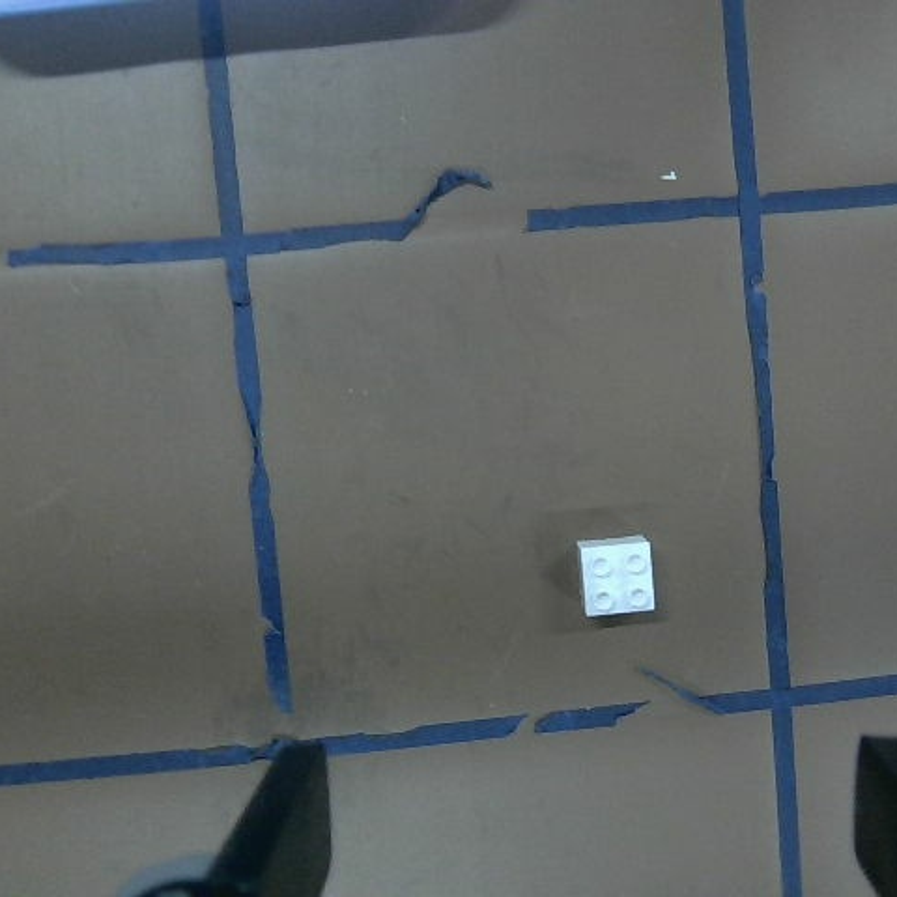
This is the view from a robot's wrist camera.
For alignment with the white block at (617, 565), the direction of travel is right.
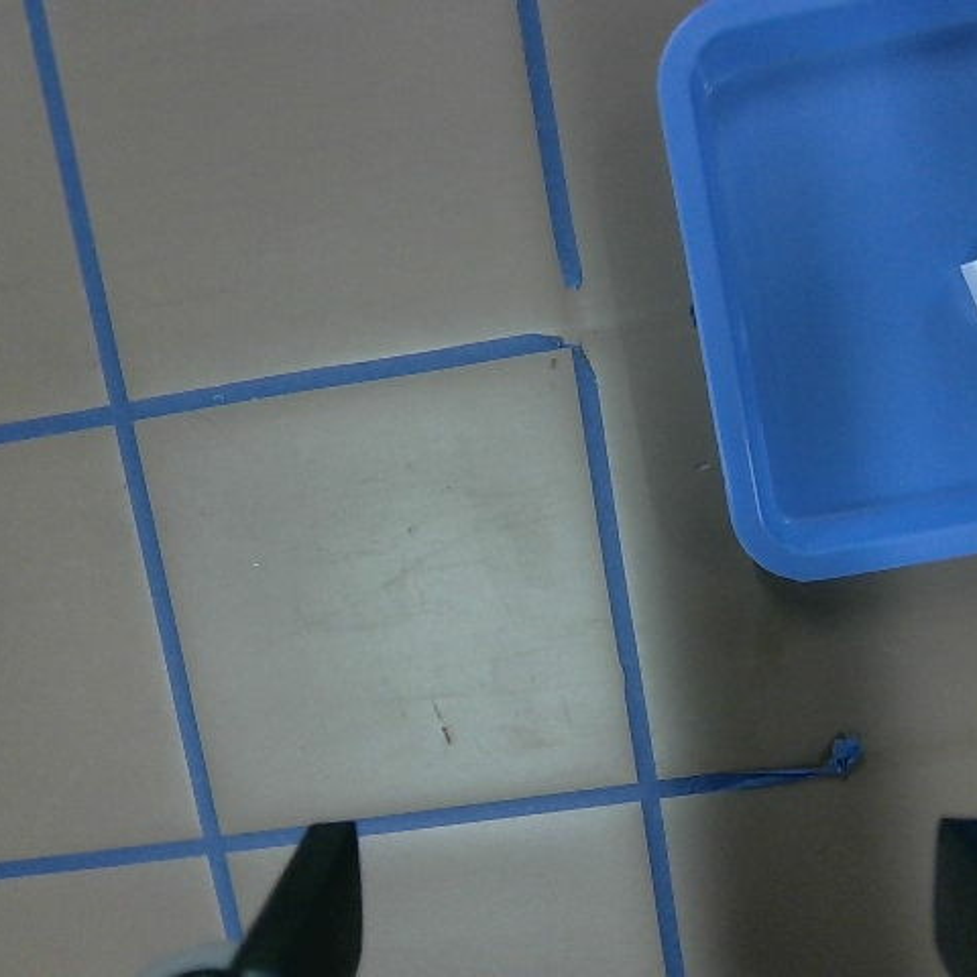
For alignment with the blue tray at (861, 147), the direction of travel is right.
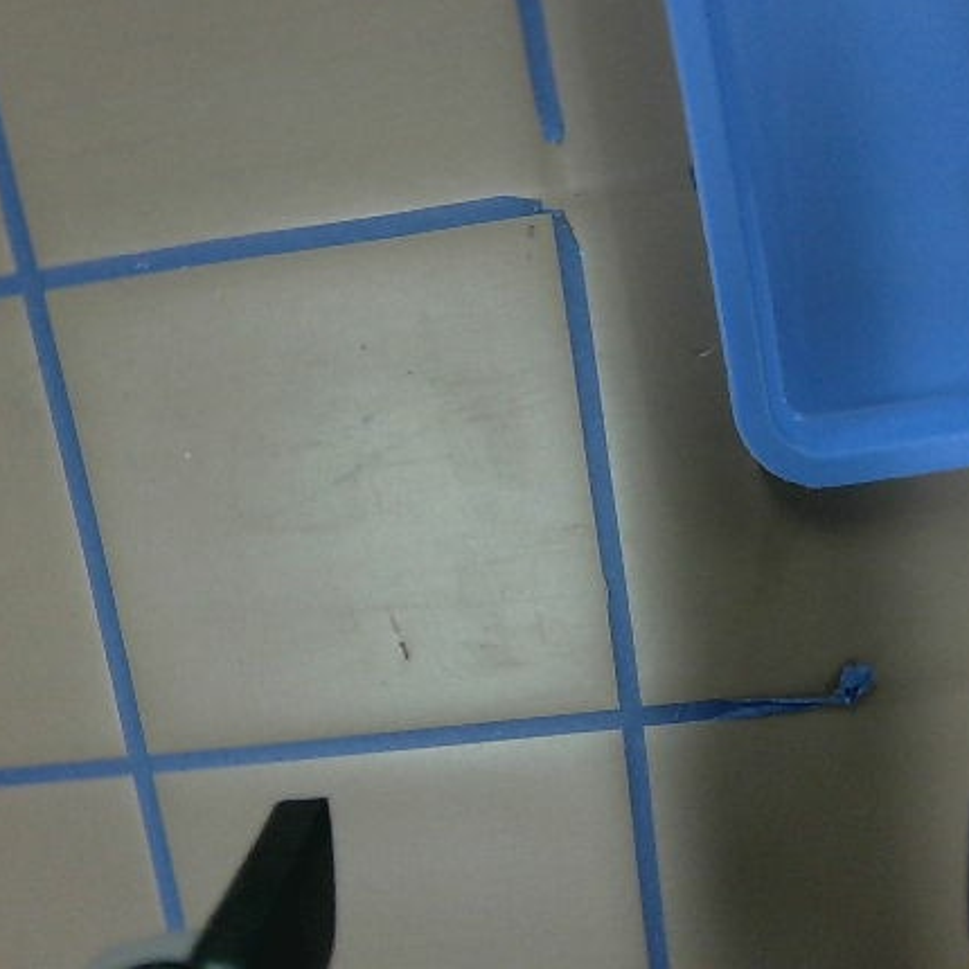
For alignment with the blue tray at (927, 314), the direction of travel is right.
